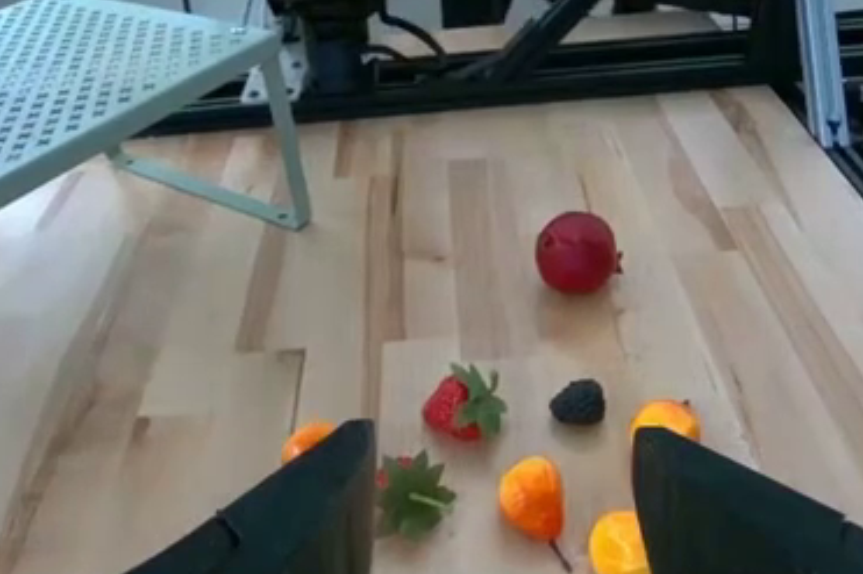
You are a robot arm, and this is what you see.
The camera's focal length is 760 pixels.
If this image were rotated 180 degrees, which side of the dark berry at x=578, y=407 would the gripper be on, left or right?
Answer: Right.
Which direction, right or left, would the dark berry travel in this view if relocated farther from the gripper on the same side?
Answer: Right.
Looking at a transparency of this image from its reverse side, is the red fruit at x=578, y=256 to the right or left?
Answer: Left.
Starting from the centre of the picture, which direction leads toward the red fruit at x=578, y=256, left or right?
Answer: Right.
